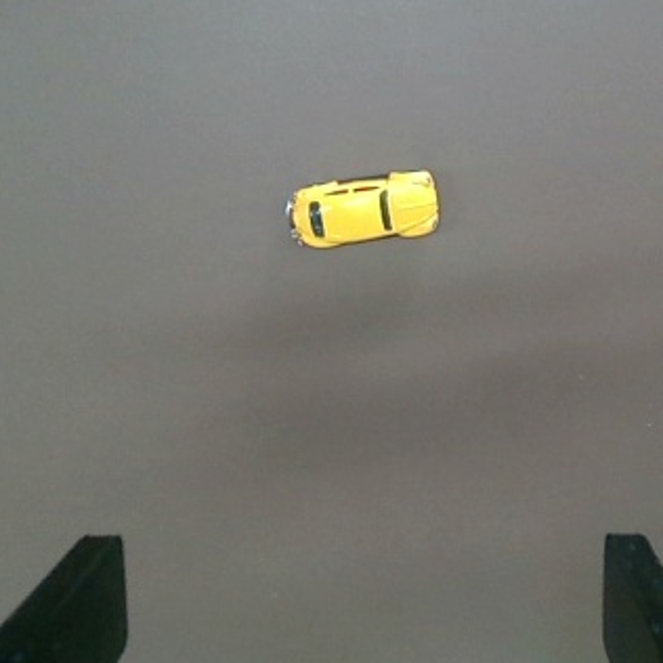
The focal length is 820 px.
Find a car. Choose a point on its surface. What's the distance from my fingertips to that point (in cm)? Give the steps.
Where the fingertips would meet: at (366, 547), depth ≈ 16.4 cm
Car: at (395, 204), depth ≈ 58.4 cm
Forward = object depth − fingertip depth = 58.4 − 16.4 = 42.0 cm
Right of the fingertips ≈ -0.6 cm
Down from the fingertips ≈ -8.8 cm
Distance = √(forward² + right² + down²) = √(42.0² + (-0.6)² + (-8.8)²) = 42.9 cm
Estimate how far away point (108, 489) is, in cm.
64.9
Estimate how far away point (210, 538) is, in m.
0.66
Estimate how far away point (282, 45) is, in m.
0.59
